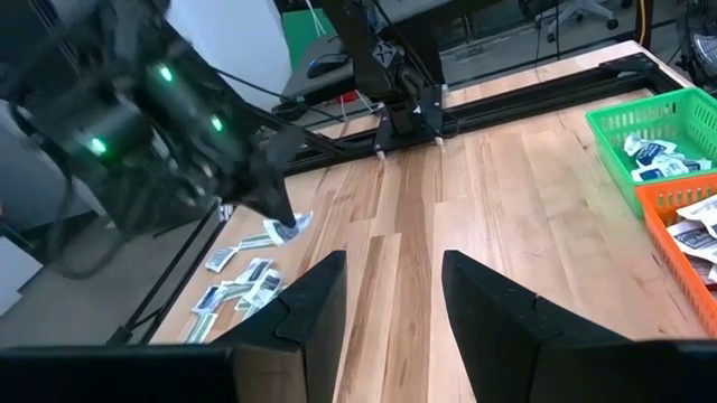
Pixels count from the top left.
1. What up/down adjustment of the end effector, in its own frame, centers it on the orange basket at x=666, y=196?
5.4 cm down.
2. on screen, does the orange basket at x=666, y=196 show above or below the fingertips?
Above.
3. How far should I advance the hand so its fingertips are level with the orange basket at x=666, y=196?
21.0 cm.
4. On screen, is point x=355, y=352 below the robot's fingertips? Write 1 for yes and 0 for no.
1.
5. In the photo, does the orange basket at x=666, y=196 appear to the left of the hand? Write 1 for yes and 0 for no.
0
